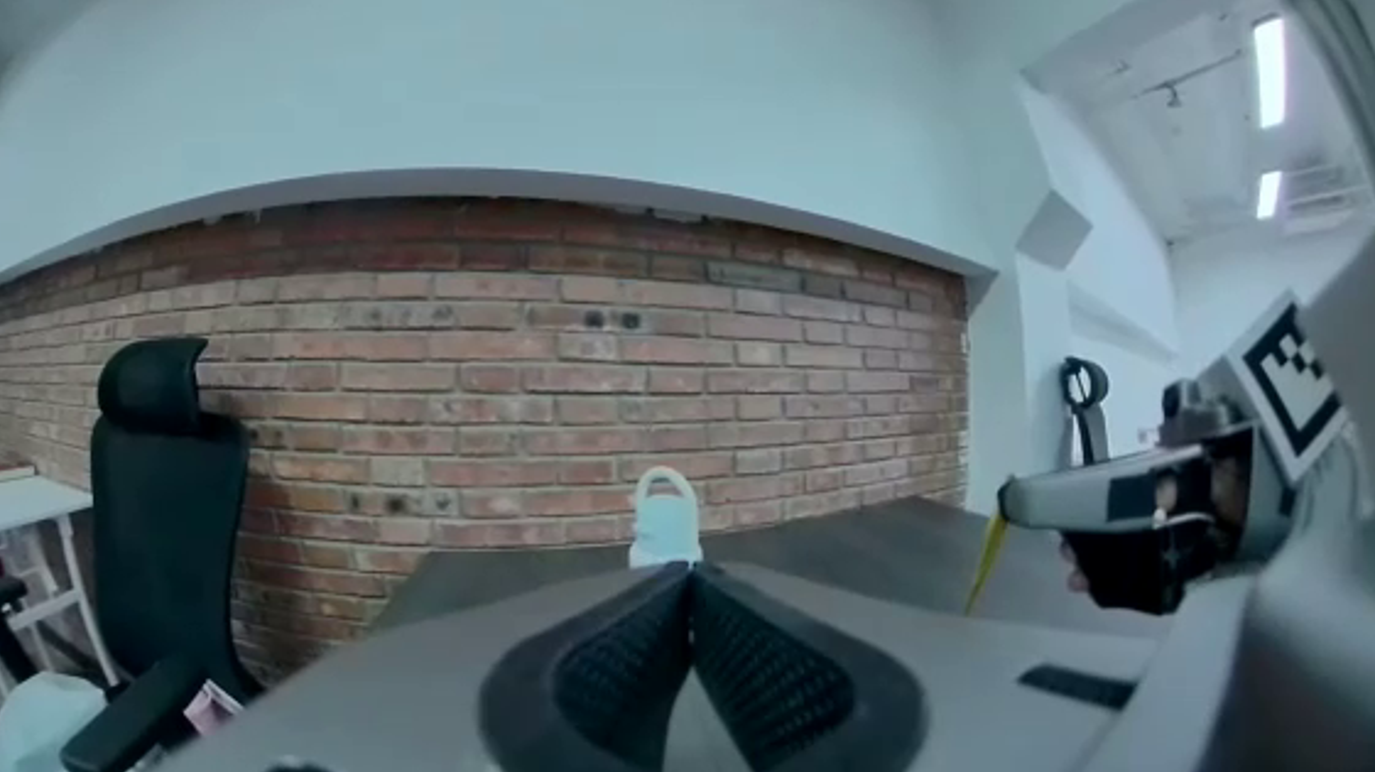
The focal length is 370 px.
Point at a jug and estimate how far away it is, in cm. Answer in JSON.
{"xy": [665, 520], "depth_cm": 39.3}
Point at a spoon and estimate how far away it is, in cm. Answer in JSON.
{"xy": [986, 560], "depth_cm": 16.4}
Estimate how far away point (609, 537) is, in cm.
69.0
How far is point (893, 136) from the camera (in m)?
0.792
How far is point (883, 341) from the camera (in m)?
0.923
